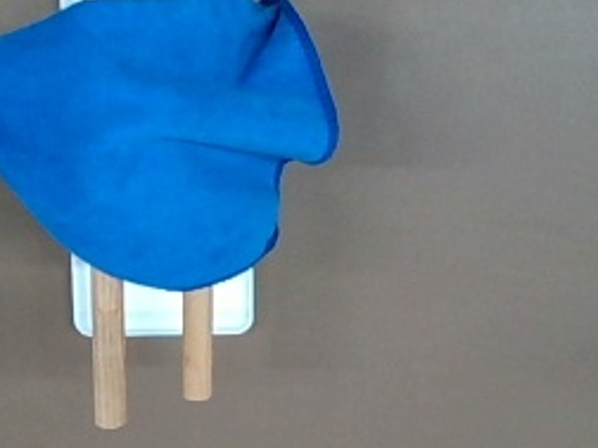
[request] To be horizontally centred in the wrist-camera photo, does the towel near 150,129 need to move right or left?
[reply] right
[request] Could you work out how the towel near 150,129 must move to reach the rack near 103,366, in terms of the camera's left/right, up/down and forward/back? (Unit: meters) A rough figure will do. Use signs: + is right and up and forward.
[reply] (-0.03, -0.10, +0.05)
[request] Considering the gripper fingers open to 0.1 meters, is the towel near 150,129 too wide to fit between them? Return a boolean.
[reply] true
